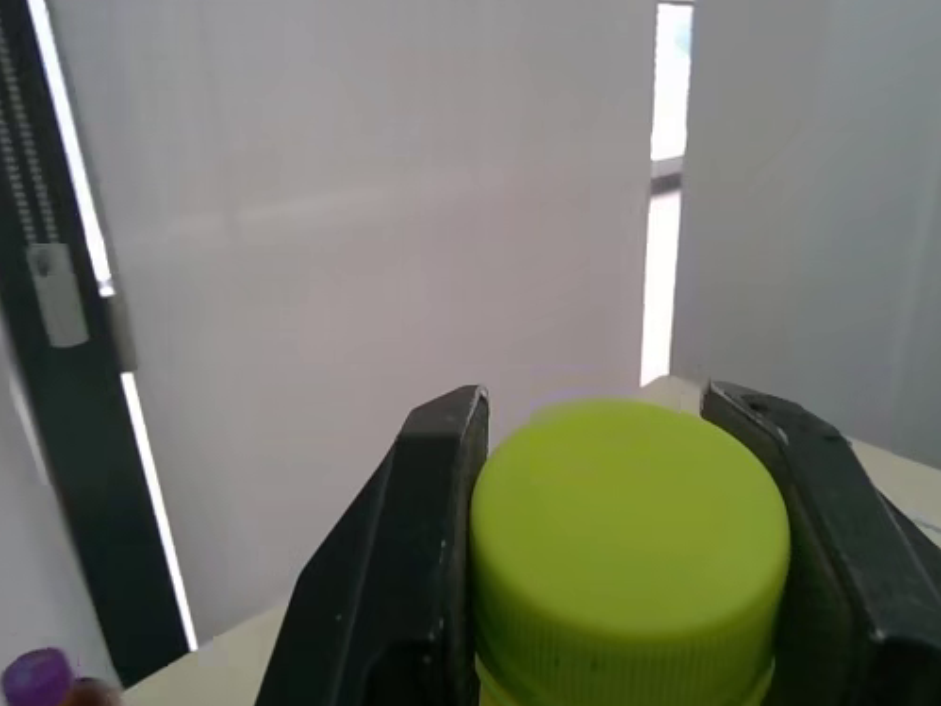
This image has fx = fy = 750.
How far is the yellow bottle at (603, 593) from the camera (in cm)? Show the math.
Real size: about 2.7 cm
Opposite edges: (474, 593), (779, 593)
Size in the image = 779 - 474 = 305 px
Depth = focal length * real size / size in the image = 750 * 2.7 / 305 = 6.6 cm
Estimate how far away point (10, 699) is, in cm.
37.6
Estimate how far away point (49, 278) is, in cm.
53.4
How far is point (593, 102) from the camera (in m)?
0.887
